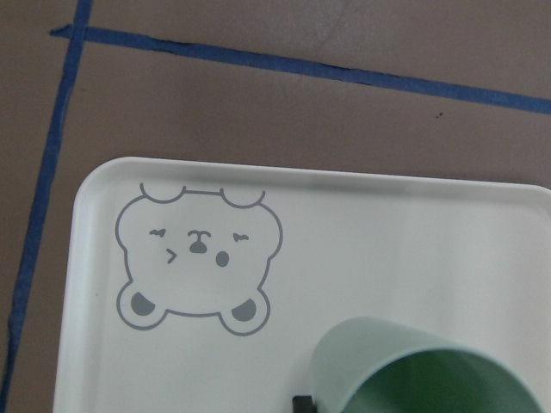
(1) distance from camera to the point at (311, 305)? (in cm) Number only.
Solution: 24.7
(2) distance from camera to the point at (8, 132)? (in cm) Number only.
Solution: 25.0
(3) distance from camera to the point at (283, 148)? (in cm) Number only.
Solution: 25.5
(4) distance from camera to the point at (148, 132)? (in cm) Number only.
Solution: 25.3
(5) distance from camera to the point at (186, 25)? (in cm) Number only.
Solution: 25.9
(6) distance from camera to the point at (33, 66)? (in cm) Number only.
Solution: 25.4
